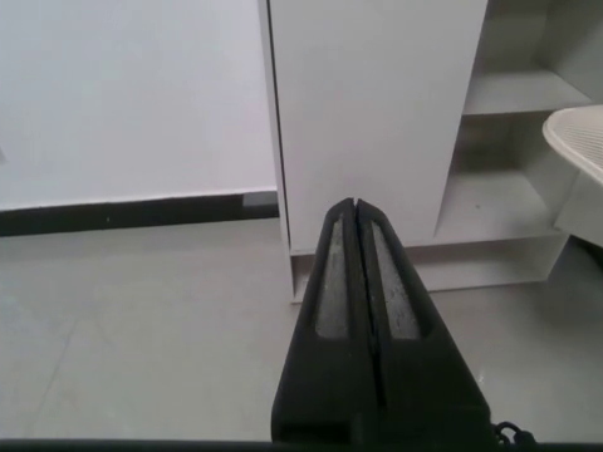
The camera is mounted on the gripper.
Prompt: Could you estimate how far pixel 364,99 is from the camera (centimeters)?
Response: 47.4

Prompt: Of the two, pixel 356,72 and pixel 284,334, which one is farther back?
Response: pixel 284,334

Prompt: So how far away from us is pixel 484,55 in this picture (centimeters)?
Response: 69.6

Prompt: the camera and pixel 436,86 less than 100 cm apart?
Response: Yes

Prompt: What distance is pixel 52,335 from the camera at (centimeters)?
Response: 69.2

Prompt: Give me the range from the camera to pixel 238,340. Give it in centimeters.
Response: 67.3

